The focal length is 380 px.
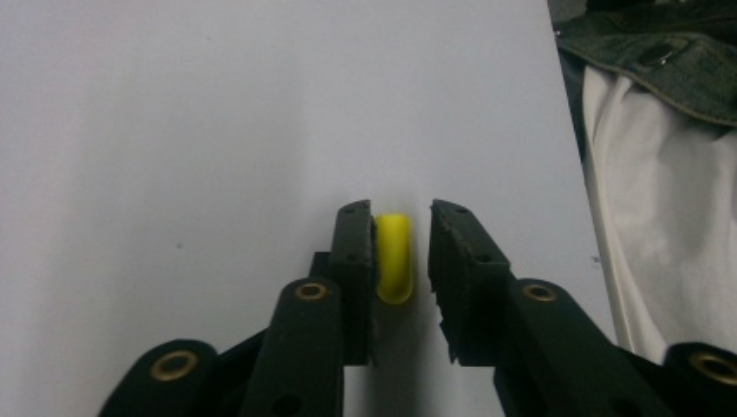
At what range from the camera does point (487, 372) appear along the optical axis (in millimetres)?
112

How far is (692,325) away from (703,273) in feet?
0.10

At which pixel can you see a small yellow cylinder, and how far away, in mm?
[395,256], 91 mm

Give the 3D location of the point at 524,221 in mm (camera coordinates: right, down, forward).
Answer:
(52, 4, 125)

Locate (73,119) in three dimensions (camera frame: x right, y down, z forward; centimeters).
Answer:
(-9.9, -3.0, 12.5)

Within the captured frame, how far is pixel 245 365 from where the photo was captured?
0.06m

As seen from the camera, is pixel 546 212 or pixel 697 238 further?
pixel 697 238

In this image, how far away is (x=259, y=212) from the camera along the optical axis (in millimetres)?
121

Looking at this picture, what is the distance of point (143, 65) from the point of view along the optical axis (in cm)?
13.3

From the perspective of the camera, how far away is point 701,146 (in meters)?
0.24

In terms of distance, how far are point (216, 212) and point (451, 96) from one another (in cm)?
9.1

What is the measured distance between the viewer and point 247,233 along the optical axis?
0.389 feet

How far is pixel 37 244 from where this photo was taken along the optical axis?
0.372 ft

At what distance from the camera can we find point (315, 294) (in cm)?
7.0

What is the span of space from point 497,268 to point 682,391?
0.03 meters

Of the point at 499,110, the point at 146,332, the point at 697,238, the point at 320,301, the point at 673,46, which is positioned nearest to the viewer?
the point at 320,301

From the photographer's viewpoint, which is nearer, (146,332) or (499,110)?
(146,332)

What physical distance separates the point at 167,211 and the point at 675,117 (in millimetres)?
305
